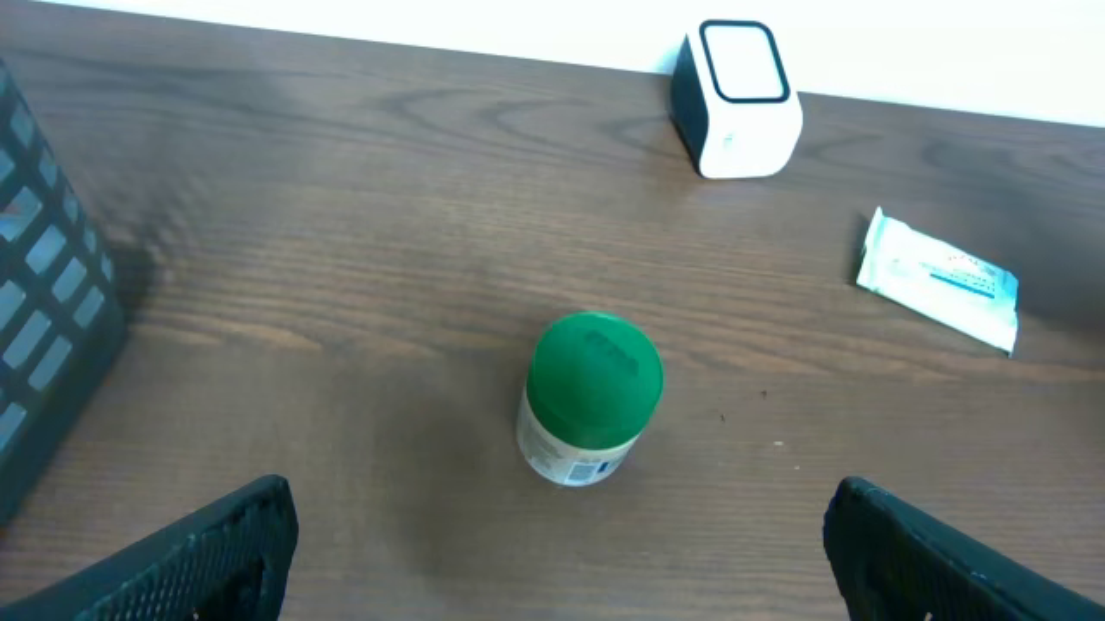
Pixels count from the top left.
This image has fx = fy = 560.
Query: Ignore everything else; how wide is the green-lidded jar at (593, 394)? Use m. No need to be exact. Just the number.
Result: 0.06
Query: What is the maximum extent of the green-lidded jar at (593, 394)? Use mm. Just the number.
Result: 99
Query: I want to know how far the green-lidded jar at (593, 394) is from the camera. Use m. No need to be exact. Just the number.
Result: 0.26
